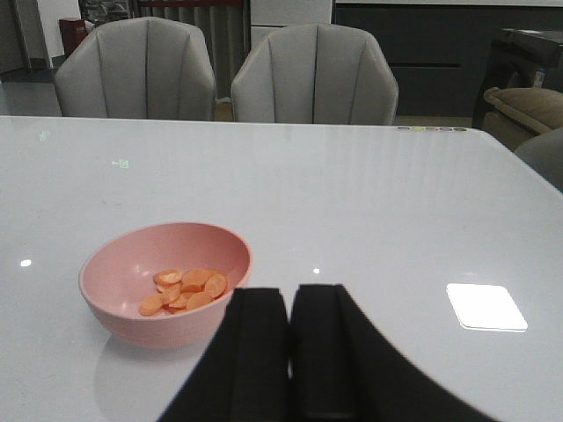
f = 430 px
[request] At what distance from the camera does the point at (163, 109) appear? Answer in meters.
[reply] Roughly 1.345 m
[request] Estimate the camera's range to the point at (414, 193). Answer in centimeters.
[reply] Roughly 61.0 cm
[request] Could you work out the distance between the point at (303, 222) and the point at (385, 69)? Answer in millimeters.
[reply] Roughly 795 mm
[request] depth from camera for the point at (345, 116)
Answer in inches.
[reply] Roughly 49.9 in
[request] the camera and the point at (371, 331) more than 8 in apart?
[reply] Nope
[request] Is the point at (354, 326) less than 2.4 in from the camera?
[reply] Nope
